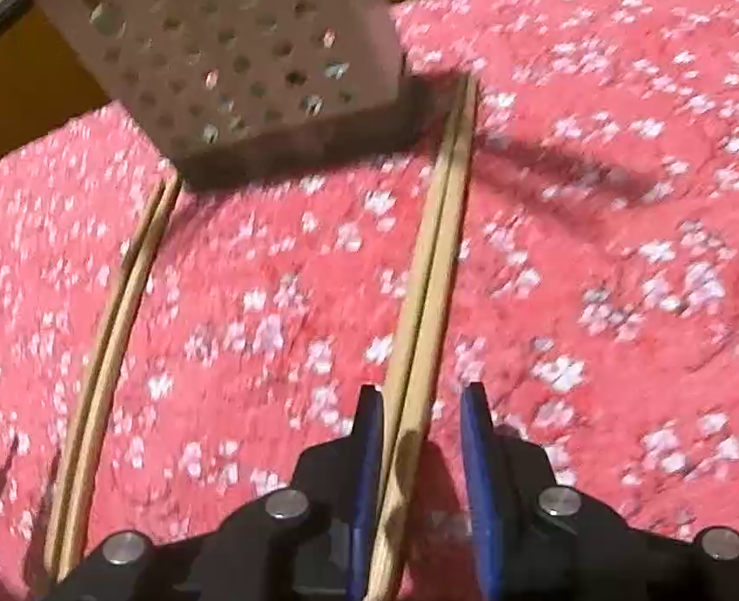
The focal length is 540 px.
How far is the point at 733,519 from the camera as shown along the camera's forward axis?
10.2 cm

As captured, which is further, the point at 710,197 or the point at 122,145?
the point at 122,145

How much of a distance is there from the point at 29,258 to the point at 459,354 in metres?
0.30

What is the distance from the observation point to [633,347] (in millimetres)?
139

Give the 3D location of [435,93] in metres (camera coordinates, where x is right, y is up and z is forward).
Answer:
(0.030, 0.098, 0.240)

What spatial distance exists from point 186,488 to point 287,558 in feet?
0.36

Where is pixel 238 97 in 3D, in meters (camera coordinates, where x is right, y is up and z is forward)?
(-0.058, 0.086, 0.213)

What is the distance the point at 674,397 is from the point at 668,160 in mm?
94

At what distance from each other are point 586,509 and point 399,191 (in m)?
0.16

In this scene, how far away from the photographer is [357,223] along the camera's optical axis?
0.21 m

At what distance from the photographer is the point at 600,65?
0.700 ft

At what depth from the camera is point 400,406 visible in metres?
0.15

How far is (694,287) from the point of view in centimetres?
14.0

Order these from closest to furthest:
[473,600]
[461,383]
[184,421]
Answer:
[473,600] → [461,383] → [184,421]

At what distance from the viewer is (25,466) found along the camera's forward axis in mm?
203

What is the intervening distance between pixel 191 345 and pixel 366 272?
0.249 feet

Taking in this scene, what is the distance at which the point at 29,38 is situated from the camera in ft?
4.28

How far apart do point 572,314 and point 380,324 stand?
0.202 ft

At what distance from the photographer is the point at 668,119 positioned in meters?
0.18

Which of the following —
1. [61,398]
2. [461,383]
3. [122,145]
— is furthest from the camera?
[122,145]

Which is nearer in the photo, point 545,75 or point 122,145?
point 545,75

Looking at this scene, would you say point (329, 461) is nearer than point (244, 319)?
Yes

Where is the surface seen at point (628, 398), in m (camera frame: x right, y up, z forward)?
(0.069, -0.027, 0.131)
